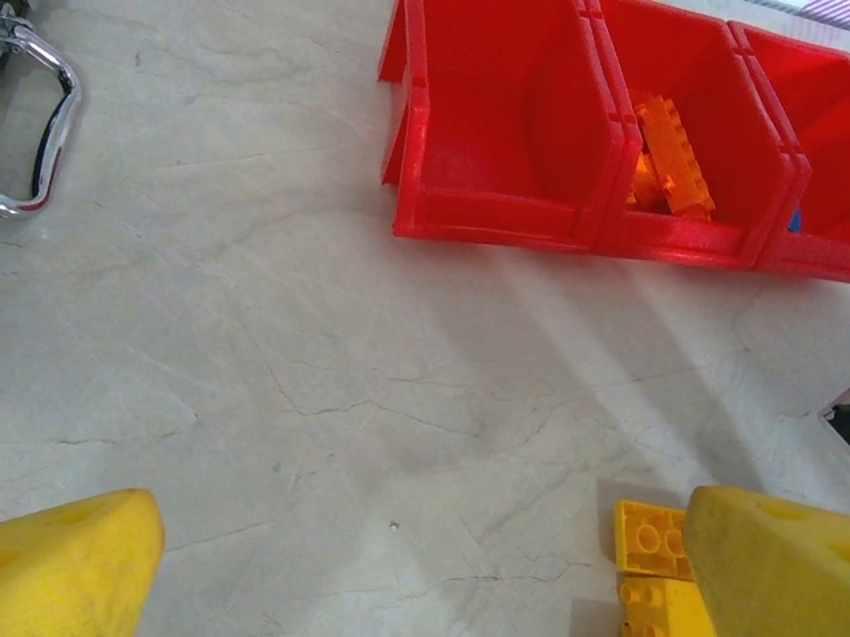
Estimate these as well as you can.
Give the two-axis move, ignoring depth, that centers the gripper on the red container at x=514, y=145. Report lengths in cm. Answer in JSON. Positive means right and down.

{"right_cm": 6.8, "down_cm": -2.3}

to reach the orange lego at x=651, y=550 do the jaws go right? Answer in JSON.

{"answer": true}

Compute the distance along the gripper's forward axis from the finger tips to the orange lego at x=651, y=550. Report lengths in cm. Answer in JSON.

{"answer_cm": 10.7}

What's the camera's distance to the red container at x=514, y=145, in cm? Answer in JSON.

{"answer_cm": 36.4}

